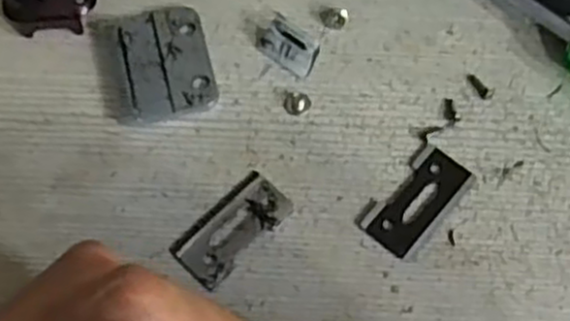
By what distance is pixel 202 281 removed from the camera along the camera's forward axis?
0.251 m

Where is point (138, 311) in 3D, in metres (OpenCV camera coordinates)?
(-0.028, 0.029, 0.146)

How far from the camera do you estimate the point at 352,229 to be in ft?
0.845

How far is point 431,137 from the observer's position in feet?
0.881

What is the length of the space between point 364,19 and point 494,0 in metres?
0.052

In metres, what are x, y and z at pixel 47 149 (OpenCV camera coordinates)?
(-0.085, -0.004, 0.275)

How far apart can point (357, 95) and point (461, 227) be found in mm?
62

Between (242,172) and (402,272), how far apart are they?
0.215ft

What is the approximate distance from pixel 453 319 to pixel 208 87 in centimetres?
11.9

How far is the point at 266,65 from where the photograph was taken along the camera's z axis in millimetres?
284

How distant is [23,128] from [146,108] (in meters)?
0.046

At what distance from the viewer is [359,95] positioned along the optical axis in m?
0.278

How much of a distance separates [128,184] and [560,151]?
15.3 centimetres

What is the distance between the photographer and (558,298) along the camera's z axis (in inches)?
9.61

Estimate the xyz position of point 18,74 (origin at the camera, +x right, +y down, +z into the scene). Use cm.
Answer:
(-10.0, -3.3, 28.9)

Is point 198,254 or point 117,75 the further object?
point 117,75

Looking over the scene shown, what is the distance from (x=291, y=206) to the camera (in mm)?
260

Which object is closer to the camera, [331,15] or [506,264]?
[506,264]

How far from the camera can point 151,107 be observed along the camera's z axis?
27.5cm

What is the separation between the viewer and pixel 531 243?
252mm
